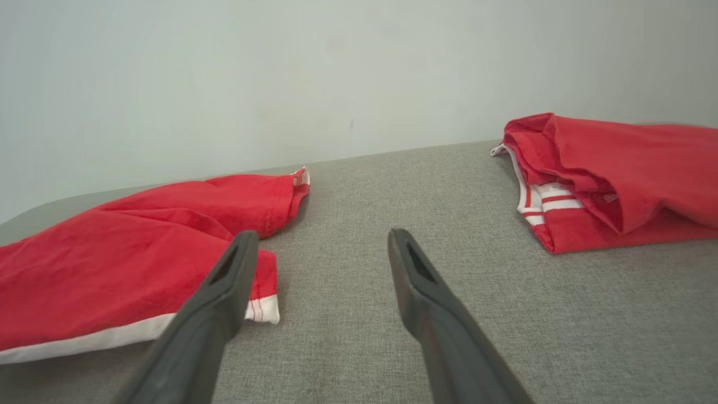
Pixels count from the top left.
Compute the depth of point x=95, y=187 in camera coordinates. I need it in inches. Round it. 26 inches
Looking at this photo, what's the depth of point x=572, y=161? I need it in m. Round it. 0.25 metres
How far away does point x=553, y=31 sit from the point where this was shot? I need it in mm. 476 millimetres
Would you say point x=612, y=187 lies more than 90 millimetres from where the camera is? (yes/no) yes
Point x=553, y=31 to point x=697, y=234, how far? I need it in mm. 373 millimetres
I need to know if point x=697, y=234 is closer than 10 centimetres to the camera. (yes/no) no
